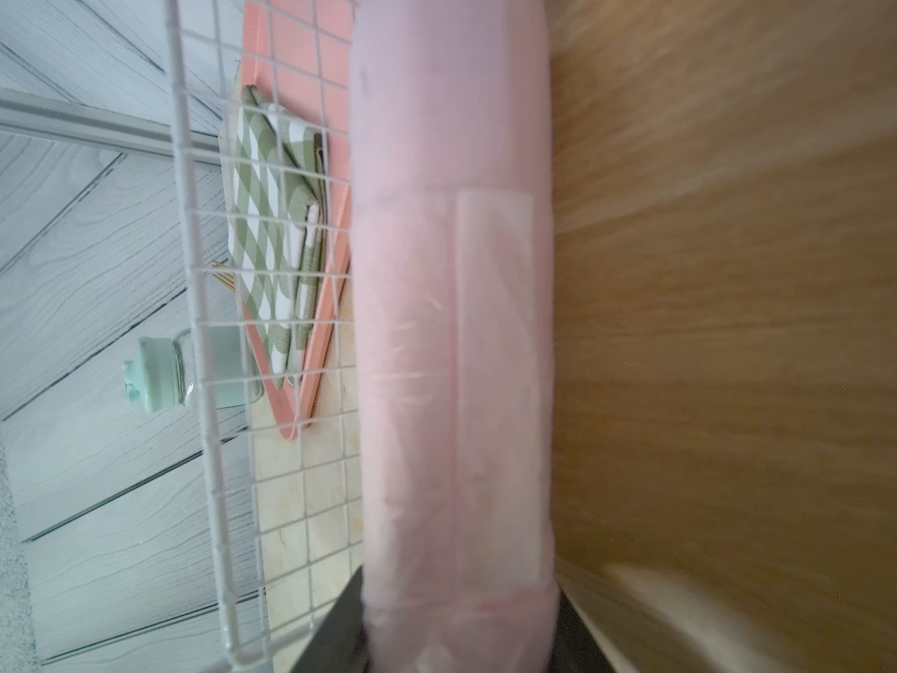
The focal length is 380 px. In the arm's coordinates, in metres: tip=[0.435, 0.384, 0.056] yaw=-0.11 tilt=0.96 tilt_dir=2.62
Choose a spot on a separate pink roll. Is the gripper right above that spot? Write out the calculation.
Separate pink roll: pixel (448, 68)
Where the gripper would land: (523, 537)
Error right in the image ≈ 0.014 m (measured parallel to the ground, though from here the point appears left of the landing spot)
Error up in the image ≈ 0.098 m
Image right, in the arm's axes = (cos(yaw), sin(yaw)) = (cos(-0.11), sin(-0.11)) = (0.994, -0.110)
Image up, in the arm's axes = (-sin(yaw), cos(yaw)) = (0.110, 0.994)
Move = error right × image right + error up × image up = 0.014 × (0.994, -0.110) + 0.098 × (0.110, 0.994) = (0.025, 0.096) m
New position = tip + move = (0.435, 0.384) + (0.025, 0.096) = (0.460, 0.480) m
Distance to move = √(0.025² + 0.096²) = 0.099 m
Lined up (within 0.02 m)? 0.099 ≥ 0.02, so no
